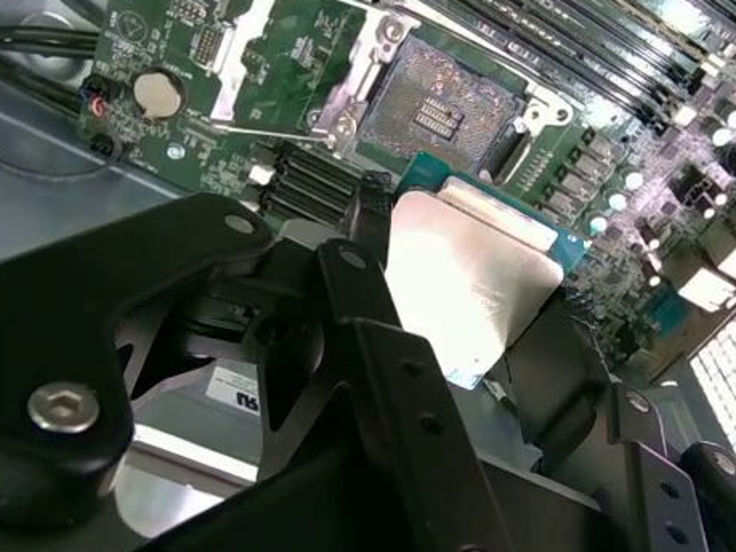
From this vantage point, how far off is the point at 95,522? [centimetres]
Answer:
6.4 centimetres
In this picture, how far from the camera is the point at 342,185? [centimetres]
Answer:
30.7 centimetres
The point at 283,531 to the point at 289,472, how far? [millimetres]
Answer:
9 millimetres
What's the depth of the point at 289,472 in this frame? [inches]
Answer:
2.9 inches
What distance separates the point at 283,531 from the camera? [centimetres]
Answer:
6.4 centimetres
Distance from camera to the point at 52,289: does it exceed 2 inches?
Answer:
yes
